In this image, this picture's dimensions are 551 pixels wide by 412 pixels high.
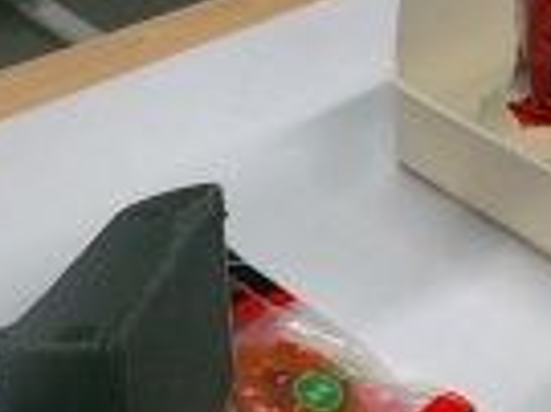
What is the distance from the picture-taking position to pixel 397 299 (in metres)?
0.373

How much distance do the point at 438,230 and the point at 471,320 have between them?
0.061 m

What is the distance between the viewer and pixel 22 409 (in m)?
0.074

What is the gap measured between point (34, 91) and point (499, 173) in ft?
0.878

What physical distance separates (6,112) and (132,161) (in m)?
0.094

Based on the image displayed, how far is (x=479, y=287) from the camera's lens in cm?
37.9

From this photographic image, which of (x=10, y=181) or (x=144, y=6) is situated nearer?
(x=10, y=181)

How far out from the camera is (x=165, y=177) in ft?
1.451

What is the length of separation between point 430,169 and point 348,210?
0.044 m

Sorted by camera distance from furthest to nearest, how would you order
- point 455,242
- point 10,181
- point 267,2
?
1. point 267,2
2. point 10,181
3. point 455,242

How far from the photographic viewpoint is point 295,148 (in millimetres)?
464

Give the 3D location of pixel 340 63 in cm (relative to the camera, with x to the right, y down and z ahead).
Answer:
(4.1, -8.5, 54.1)

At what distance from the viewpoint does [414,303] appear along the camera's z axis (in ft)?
1.219

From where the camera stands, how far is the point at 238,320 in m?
0.350

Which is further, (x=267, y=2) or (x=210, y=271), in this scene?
(x=267, y=2)

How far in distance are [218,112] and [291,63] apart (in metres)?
0.071

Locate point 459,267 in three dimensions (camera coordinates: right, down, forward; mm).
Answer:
(83, 27, 391)

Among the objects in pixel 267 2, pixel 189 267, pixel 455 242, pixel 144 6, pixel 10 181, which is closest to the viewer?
pixel 189 267

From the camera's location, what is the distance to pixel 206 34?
1.903ft

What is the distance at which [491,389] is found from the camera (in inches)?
13.12

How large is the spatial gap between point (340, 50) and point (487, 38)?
11.4 cm

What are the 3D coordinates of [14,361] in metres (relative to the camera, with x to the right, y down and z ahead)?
(-0.020, 0.012, 0.074)

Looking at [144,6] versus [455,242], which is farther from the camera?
[144,6]
